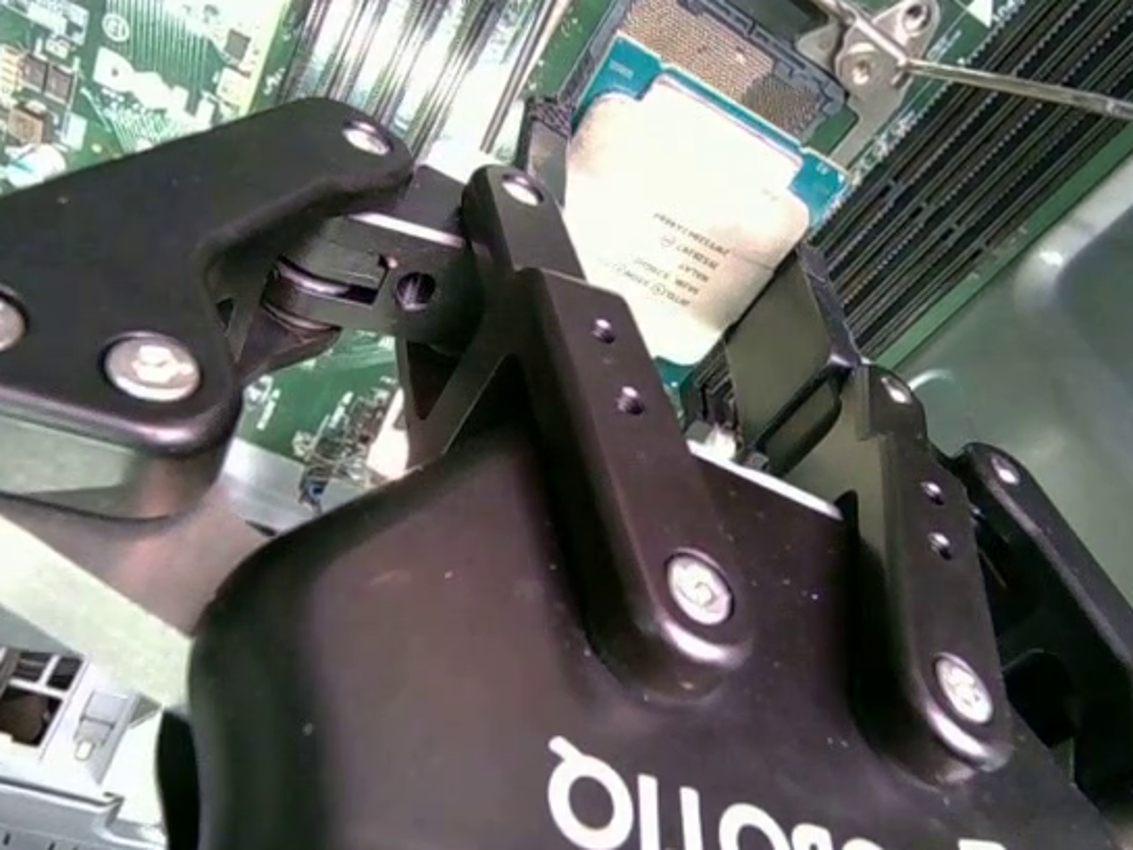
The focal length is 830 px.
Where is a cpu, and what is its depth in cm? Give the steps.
Pixel: (712, 188)
Opposite edges: (572, 142), (768, 276)
Size in pixels = sqrt((768 - 572)**2 + (276 - 142)**2) = 237 px
Actual size ~ 3.9 cm
Depth = focal length * actual size / size in pixels = 830 * 3.9 / 237 = 13.7 cm
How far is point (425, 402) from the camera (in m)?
0.10
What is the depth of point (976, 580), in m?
0.08
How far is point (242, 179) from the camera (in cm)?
7.9
